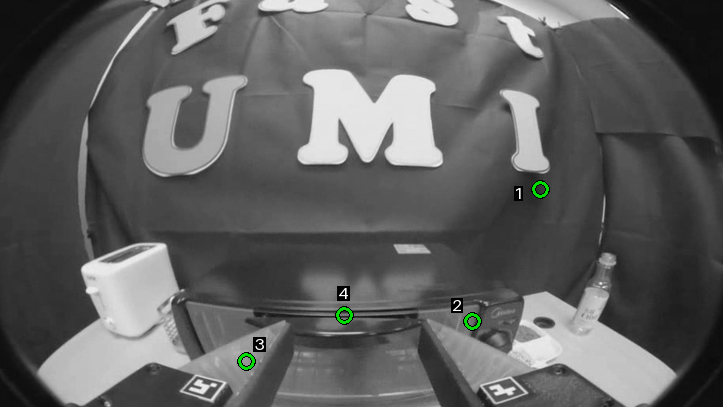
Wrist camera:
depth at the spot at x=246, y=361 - 0.084 m
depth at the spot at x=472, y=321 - 0.183 m
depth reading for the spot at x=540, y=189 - 0.617 m
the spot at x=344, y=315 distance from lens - 0.173 m
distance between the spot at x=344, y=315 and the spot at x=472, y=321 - 0.112 m
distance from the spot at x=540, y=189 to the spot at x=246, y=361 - 0.801 m
